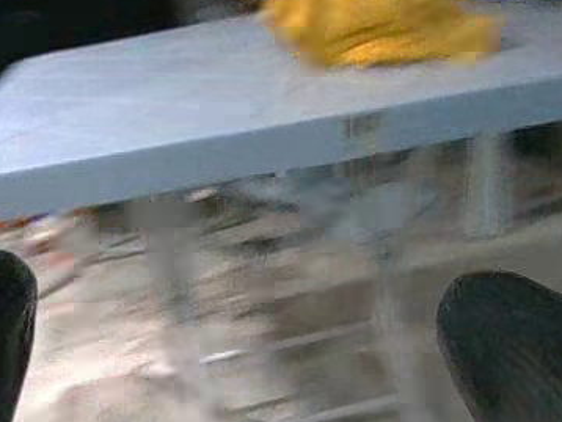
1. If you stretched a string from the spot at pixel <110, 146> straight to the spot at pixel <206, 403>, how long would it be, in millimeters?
I get 577 millimeters.
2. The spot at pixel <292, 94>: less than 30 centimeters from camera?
nope
